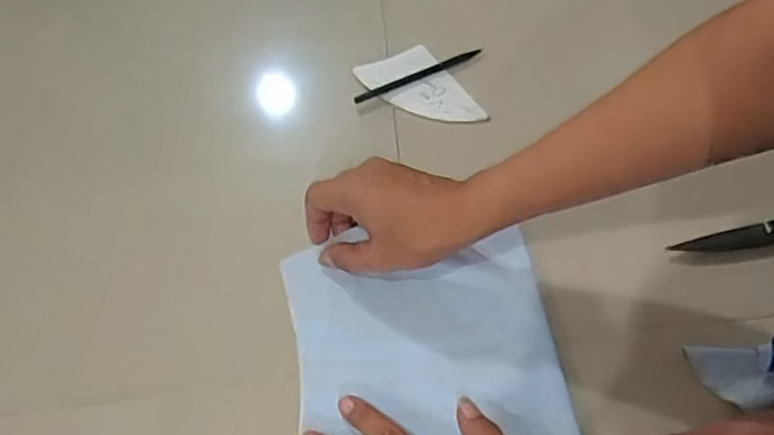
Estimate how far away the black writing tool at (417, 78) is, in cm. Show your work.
Edges: (353, 101), (482, 51)
Physical size parallel to the image plane ≈ 13.7 cm
Size in the image = sqrt((482 - 353)^2 + (101 - 51)^2) = 138 px
Focal length ≈ 660 px
Depth = focal length * physical size / size in the image = 660 * 13.7 / 138 = 65.5 cm
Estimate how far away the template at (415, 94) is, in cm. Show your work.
Edges: (355, 79), (479, 104)
Physical size parallel to the image plane ≈ 12.4 cm
Size in the image = sqrt((479 - 355)^2 + (104 - 79)^2) = 126 px
Depth = focal length * physical size / size in the image = 660 * 12.4 / 126 = 65.0 cm
